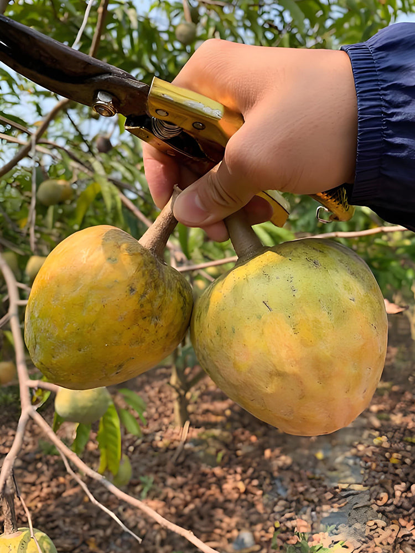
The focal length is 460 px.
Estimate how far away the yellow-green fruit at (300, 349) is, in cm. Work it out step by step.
Opposite edges: (308, 238), (308, 436)
Actual size ≈ 8.8 cm
Size in pixels = 436 − 238 = 198 px
Depth = focal length × actual size / size in pixels = 460 × 8.8 / 198 = 20.4 cm
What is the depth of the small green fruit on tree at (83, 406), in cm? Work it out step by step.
Opposite edges: (54, 403), (111, 402)
Actual size ≈ 5.0 cm
Size in pixels = √((111 − 54)² + (403 − 402)²) = 57 px
Depth = focal length × actual size / size in pixels = 460 × 5.0 / 57 = 40.4 cm
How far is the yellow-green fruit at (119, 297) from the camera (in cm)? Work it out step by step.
Opposite edges: (25, 307), (192, 307)
Actual size ≈ 8.1 cm
Size in pixels = 192 − 25 = 167 px
Depth = focal length × actual size / size in pixels = 460 × 8.1 / 167 = 22.3 cm
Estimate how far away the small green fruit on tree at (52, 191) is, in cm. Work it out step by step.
Opposite edges: (36, 193), (72, 193)
Actual size ≈ 4.8 cm
Size in pixels = 72 − 36 = 36 px
Depth = focal length × actual size / size in pixels = 460 × 4.8 / 36 = 61.3 cm
